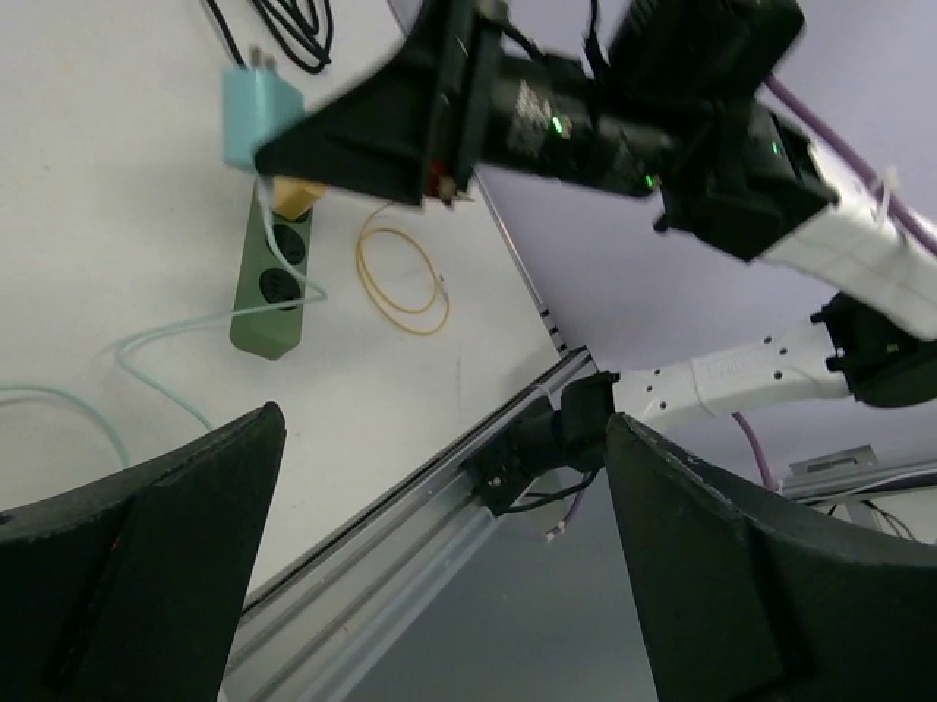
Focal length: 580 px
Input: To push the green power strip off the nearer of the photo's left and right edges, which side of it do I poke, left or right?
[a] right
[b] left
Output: a
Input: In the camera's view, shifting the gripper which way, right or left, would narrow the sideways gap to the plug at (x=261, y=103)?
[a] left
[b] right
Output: a
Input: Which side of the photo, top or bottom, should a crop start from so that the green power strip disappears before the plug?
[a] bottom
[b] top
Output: a
